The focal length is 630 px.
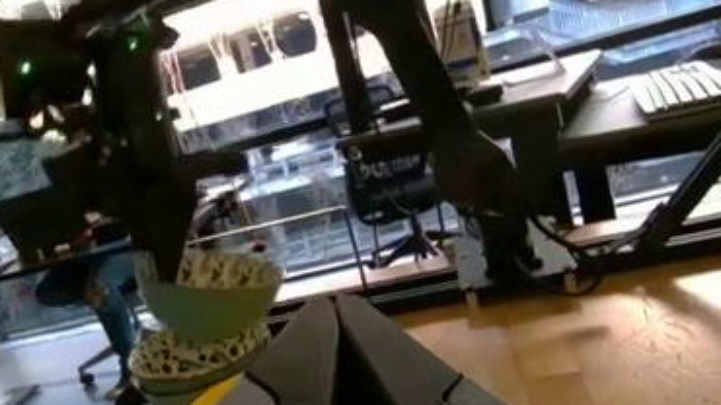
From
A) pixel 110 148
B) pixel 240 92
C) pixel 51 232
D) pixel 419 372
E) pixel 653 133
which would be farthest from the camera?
pixel 240 92

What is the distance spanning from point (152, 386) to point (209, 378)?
1.80 inches

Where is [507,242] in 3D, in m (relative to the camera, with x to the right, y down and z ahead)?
(0.162, 0.045, 0.735)

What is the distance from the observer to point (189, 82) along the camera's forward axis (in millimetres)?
3167

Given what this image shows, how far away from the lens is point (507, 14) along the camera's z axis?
298.9cm

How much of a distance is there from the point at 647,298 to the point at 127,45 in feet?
1.760

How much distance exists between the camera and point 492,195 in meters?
0.701

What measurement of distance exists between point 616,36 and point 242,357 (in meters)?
2.900

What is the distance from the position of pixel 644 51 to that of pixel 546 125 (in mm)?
2145

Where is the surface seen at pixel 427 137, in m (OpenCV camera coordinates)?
(0.070, -0.070, 0.699)

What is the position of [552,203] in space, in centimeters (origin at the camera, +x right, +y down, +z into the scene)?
(32.3, 0.3, 113.3)

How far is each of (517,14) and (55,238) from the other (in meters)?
2.212

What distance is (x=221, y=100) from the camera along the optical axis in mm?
3178

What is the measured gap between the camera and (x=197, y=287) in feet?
1.600

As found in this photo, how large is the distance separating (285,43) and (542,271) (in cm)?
259.2

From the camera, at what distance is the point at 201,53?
3133mm

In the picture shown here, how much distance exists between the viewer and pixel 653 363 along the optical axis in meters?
0.545

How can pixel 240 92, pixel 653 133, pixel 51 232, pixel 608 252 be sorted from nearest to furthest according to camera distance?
1. pixel 608 252
2. pixel 653 133
3. pixel 51 232
4. pixel 240 92

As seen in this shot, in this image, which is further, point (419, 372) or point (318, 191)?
point (318, 191)

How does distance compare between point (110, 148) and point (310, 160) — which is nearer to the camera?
point (110, 148)

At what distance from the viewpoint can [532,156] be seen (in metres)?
1.127

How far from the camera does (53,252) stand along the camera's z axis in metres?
2.096

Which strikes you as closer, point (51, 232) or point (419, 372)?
point (419, 372)
